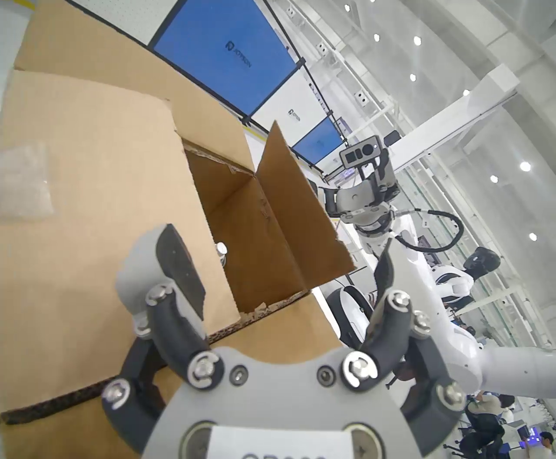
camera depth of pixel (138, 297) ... 0.08 metres.
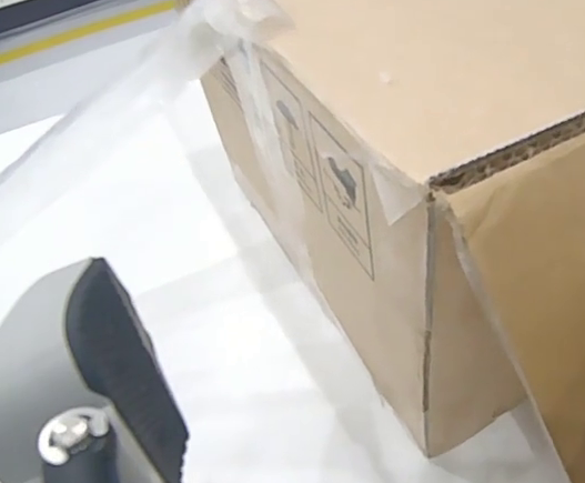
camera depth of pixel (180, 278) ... 0.34 metres.
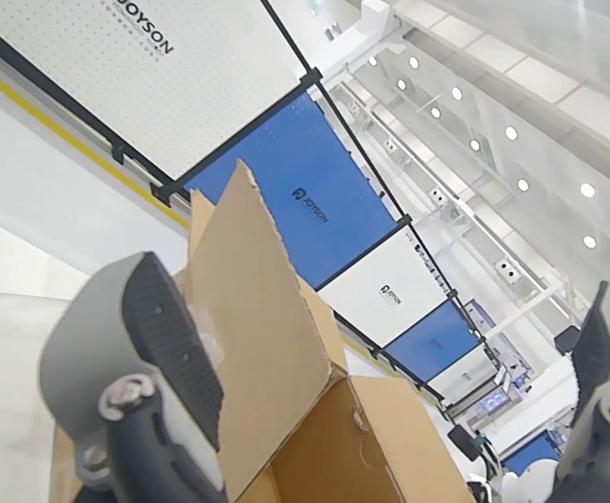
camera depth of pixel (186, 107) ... 2.42 metres.
